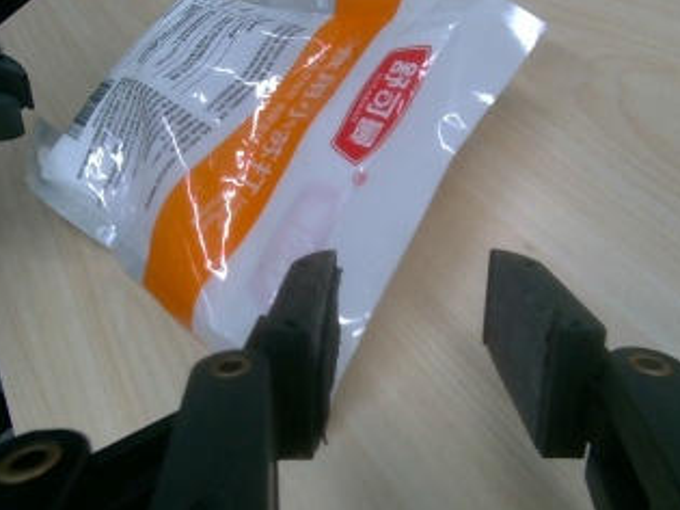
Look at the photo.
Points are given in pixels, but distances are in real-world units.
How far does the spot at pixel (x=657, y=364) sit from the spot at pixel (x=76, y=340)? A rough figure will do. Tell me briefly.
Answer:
Somewhere around 8 inches.
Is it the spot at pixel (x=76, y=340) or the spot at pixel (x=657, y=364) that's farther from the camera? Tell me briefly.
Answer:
The spot at pixel (x=76, y=340).
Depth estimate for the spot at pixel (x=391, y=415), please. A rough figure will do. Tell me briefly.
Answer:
The depth is 6 inches.
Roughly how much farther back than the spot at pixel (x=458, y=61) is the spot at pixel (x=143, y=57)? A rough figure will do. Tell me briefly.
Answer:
Close to 3 inches.
